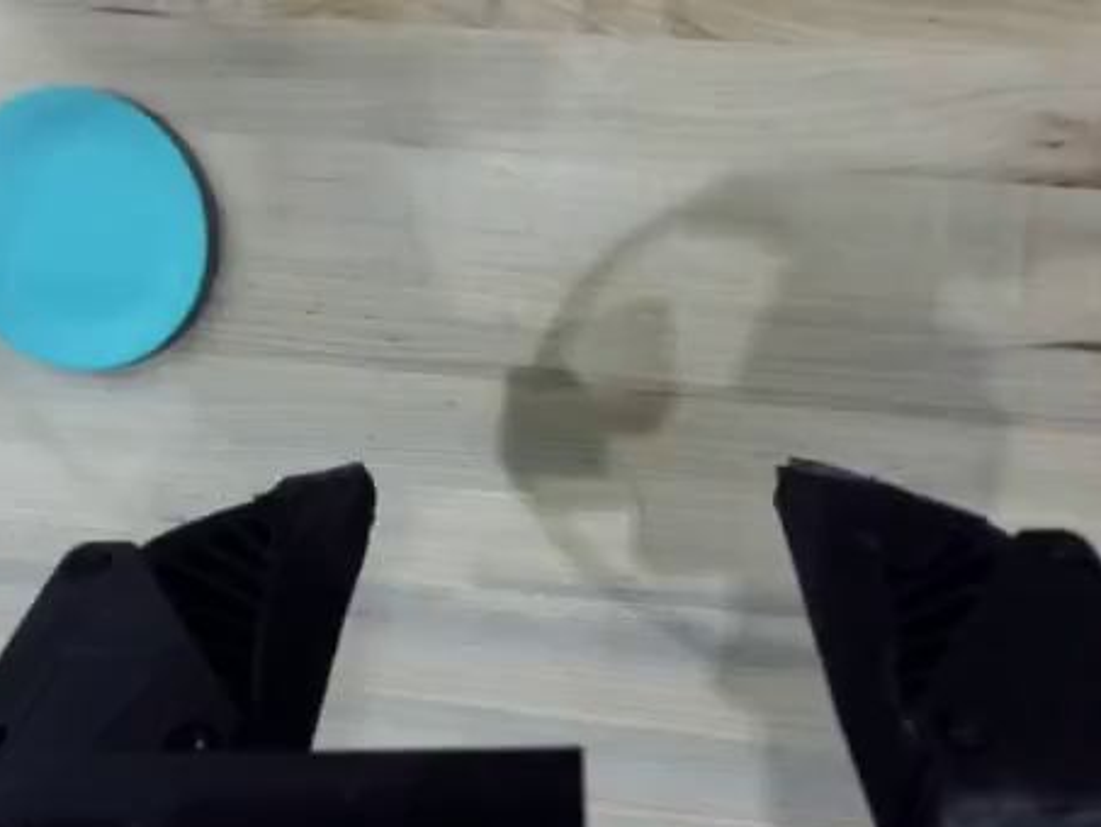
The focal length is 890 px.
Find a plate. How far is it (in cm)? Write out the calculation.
Pixel: (78, 229)
Opposite edges: (80, 86), (80, 368)
Apparent size = 368 − 86 = 282 px
Actual size ≈ 11.5 cm
Depth = focal length × actual size / apparent size = 890 × 11.5 / 282 = 36.3 cm
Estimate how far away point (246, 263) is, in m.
0.369
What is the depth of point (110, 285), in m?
0.371
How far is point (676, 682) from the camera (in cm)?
37.7
